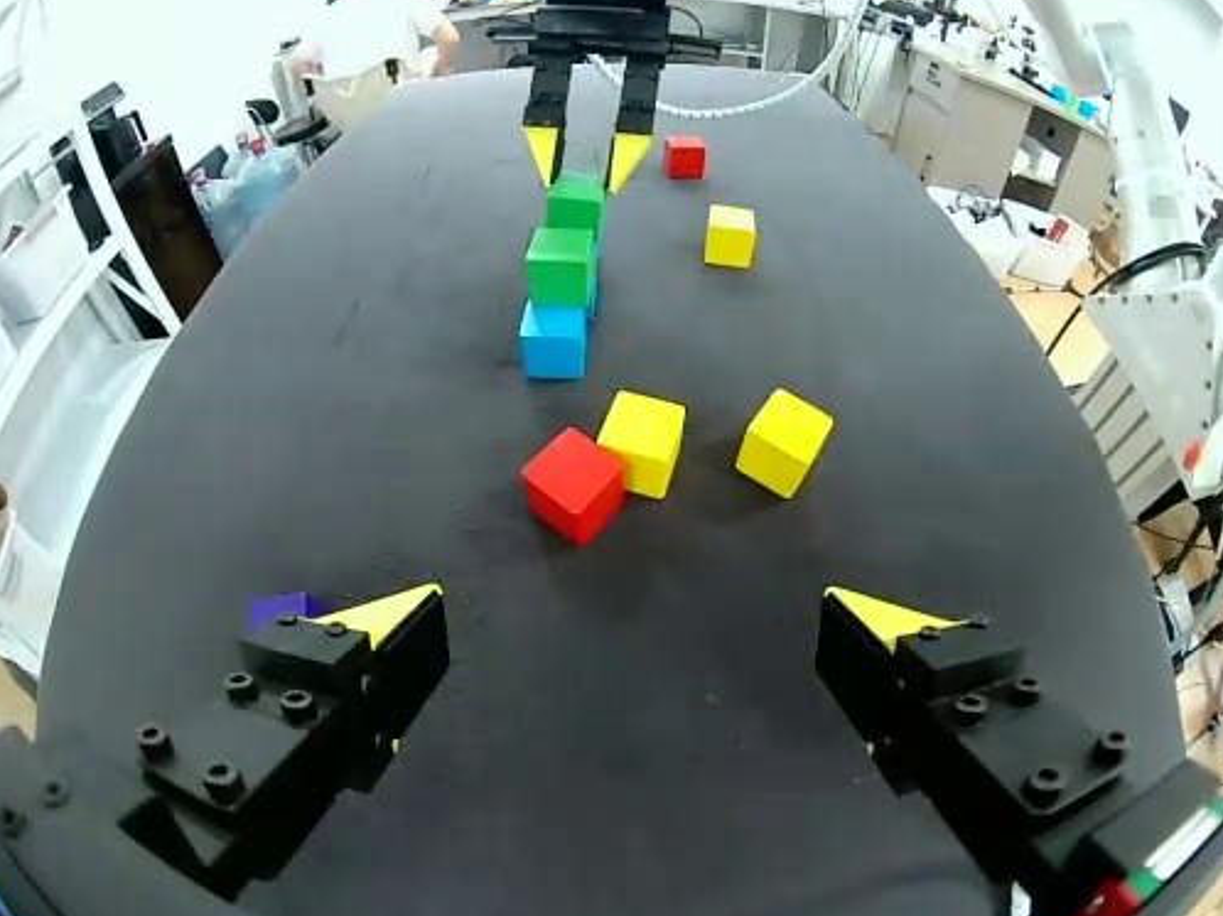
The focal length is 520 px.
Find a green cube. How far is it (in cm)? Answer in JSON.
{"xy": [561, 261], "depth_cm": 23.9}
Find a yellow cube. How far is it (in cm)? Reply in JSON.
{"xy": [642, 430], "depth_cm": 21.2}
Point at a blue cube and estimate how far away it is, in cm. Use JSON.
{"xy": [548, 327], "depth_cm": 24.9}
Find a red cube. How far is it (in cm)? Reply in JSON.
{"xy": [575, 482], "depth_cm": 19.6}
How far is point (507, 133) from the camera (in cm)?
49.5
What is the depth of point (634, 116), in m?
0.25
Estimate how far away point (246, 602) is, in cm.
17.8
